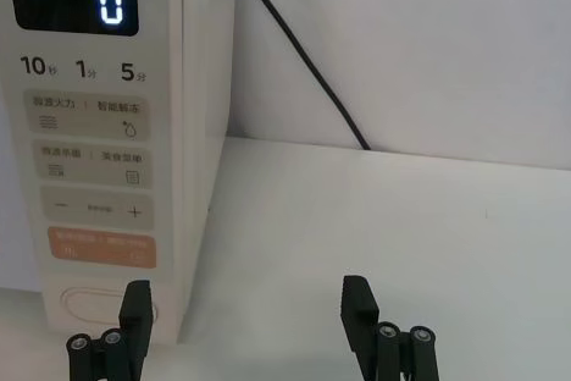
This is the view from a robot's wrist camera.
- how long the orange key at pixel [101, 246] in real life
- I'd say 5.8 centimeters.
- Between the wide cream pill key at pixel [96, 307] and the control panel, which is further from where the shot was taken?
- The wide cream pill key, it's more distant.
